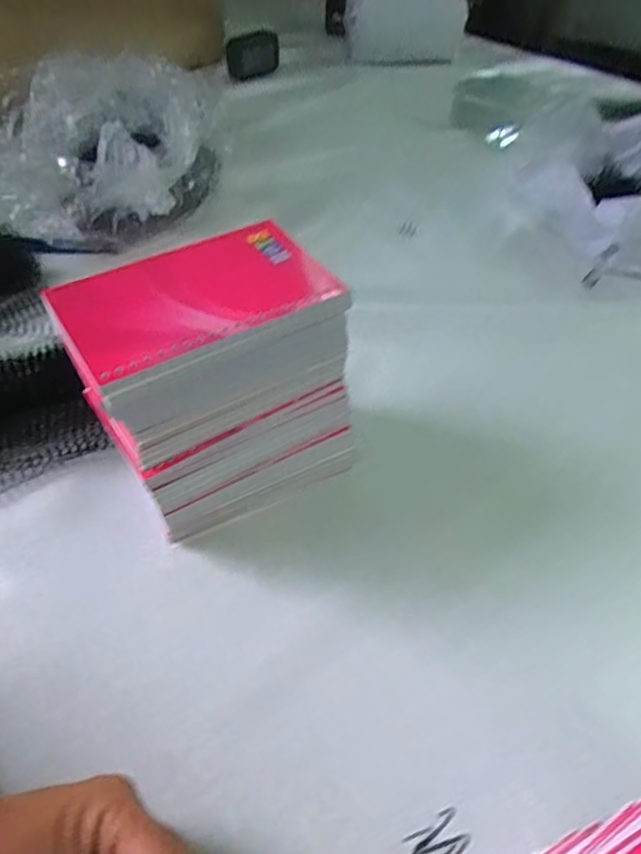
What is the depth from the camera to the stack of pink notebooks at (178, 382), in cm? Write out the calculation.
Edges: (85, 400), (349, 291)
Real size across the view ≈ 16.5 cm
Size in the image = √((349 - 85)² + (400 - 291)²) = 286 px
Focal length ≈ 570 px
Distance from the camera = focal length · real size / size in the image = 570 · 16.5 / 286 = 32.9 cm
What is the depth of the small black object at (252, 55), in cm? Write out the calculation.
Edges: (225, 55), (279, 55)
Real size across the view ≈ 8.3 cm
Size in the image = 279 - 225 = 54 px
Distance from the camera = focal length · real size / size in the image = 570 · 8.3 / 54 = 87.6 cm
